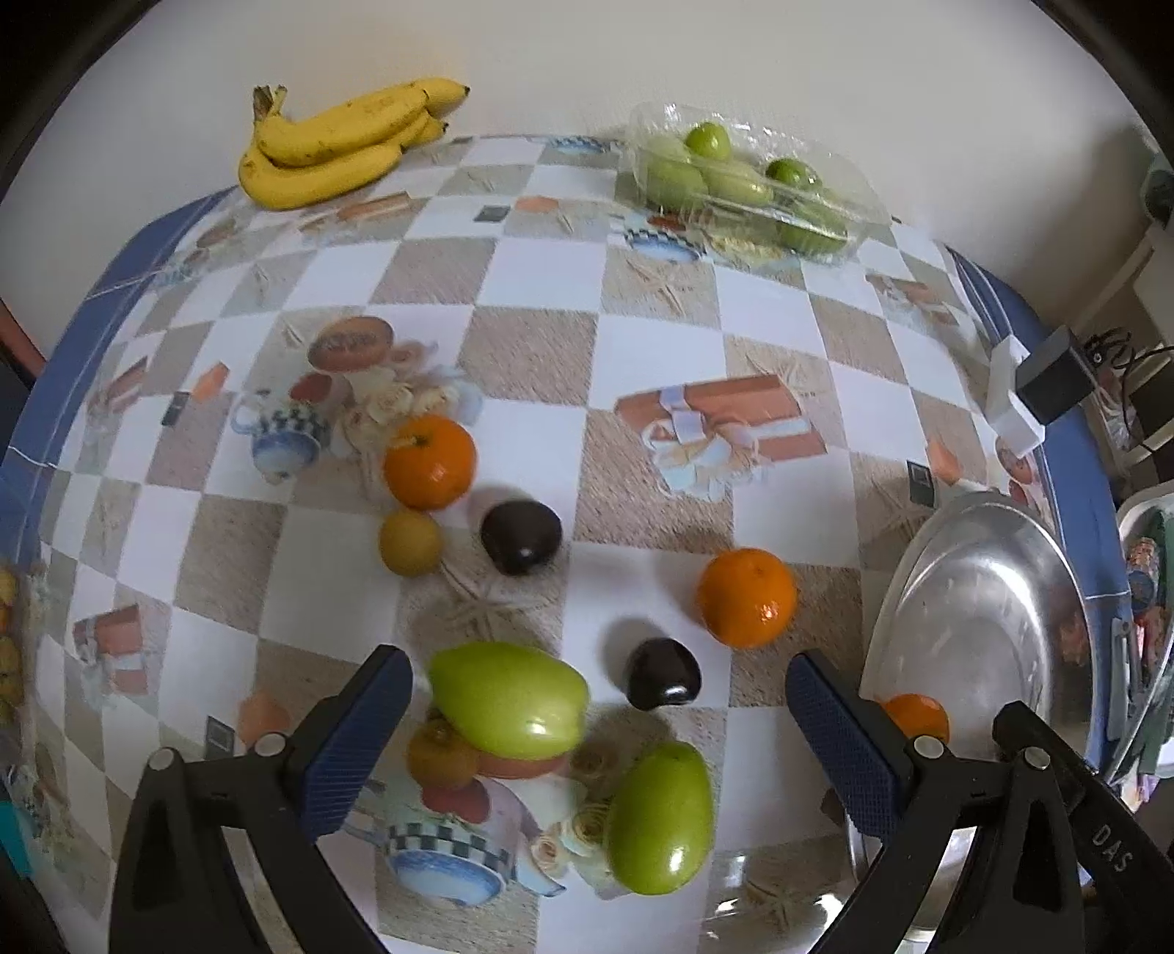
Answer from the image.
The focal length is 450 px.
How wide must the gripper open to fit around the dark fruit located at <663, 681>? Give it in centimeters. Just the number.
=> 2.6
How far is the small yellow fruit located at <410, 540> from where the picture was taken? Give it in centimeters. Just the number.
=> 15.2
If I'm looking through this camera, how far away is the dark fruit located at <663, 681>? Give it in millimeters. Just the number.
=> 143
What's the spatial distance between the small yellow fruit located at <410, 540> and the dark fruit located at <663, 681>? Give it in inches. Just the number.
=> 4.0
